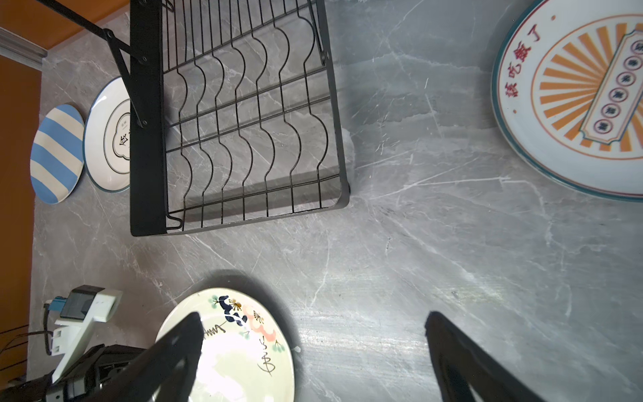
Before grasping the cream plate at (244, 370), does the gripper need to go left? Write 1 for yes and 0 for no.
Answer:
1
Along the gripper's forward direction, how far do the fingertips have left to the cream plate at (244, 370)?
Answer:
11.5 cm
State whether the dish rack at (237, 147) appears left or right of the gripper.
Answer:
left
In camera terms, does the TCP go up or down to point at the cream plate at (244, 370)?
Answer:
down
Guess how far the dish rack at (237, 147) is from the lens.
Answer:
34.0 cm
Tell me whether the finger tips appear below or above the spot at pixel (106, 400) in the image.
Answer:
above
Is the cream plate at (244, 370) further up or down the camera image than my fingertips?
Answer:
down
